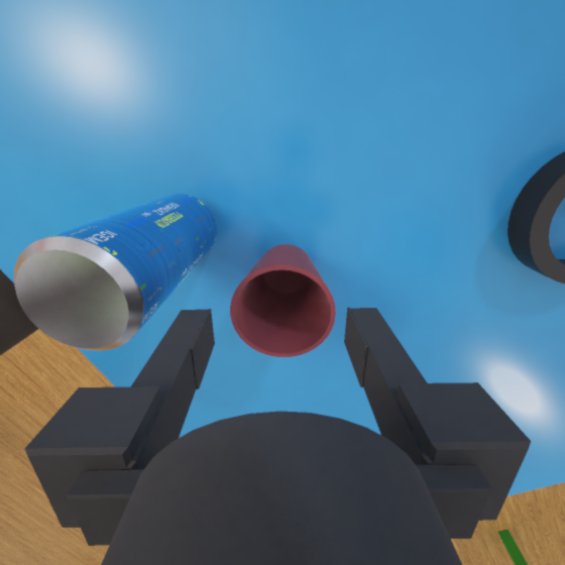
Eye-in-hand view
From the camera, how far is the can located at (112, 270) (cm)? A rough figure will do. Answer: Looks like 11 cm.
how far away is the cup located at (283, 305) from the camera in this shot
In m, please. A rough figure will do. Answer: Maybe 0.24 m.
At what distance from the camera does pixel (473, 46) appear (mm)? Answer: Close to 186 mm.
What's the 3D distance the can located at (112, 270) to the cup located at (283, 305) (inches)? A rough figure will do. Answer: Just about 6 in.
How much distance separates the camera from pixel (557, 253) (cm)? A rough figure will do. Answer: Looks like 24 cm.
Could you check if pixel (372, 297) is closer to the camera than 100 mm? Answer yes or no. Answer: no
